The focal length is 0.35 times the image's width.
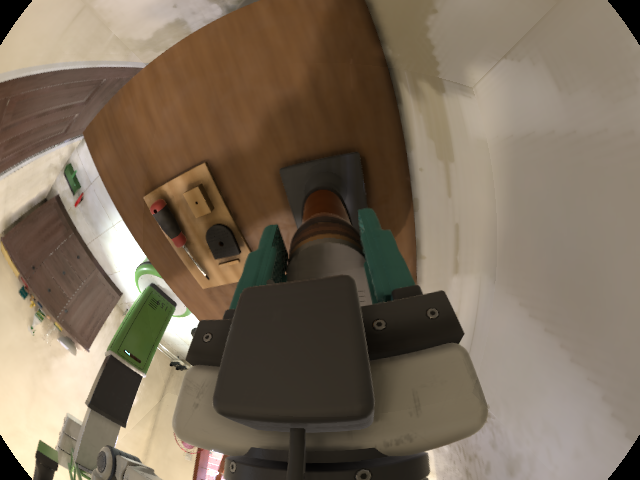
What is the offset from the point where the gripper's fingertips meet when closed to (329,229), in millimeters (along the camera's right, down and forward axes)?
(6, -2, -3)

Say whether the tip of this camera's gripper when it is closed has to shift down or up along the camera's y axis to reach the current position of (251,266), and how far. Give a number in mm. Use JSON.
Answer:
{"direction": "down", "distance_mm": 19}

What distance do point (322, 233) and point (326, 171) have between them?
0.662ft

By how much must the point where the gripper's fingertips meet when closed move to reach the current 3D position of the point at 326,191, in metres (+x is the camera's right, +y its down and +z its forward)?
(0.006, -0.044, 0.066)

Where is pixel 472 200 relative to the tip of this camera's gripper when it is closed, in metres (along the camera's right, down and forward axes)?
(0.141, -0.032, 0.017)

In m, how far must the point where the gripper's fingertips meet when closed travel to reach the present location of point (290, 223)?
0.240

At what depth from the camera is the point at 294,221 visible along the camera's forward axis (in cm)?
38.9

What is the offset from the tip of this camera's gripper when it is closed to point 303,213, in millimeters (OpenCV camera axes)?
(-18, -23, 75)

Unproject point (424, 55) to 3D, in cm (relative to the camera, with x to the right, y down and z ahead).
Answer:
(10.2, -18.0, 15.2)

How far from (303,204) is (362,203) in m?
0.153

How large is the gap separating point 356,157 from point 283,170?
111 mm

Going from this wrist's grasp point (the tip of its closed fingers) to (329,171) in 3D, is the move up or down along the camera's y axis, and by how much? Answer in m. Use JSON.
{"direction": "up", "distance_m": 0.098}

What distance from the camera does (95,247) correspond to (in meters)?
1.402

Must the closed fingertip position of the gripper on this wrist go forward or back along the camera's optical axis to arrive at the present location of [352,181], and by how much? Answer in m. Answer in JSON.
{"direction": "forward", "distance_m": 0.178}

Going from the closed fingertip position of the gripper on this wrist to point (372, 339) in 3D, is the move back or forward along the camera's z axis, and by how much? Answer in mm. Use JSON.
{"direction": "back", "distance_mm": 97}

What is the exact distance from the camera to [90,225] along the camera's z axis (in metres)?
1.269

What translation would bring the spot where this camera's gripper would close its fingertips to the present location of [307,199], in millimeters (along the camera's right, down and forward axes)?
(-14, -37, 71)

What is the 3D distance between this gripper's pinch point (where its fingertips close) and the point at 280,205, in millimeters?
230

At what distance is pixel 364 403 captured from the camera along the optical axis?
30 mm

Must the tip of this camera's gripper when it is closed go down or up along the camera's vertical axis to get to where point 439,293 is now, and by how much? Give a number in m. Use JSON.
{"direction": "down", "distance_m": 0.023}
